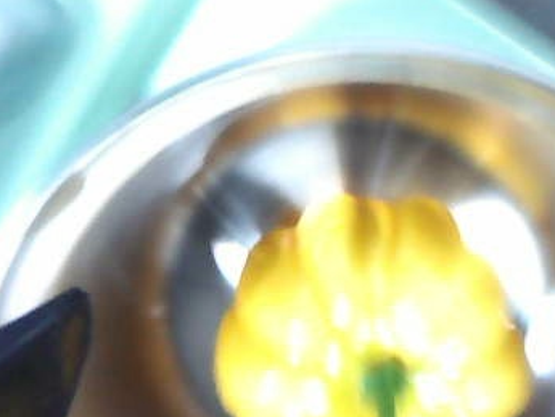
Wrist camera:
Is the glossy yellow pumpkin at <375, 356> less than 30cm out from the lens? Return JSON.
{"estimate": true}

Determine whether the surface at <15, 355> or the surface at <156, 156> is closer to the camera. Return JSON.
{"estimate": "surface at <15, 355>"}

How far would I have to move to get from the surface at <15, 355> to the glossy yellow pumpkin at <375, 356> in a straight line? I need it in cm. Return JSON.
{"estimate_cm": 8.9}

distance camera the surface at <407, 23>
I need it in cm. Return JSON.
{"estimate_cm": 19.5}

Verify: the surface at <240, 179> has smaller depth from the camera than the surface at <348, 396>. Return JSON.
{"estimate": false}

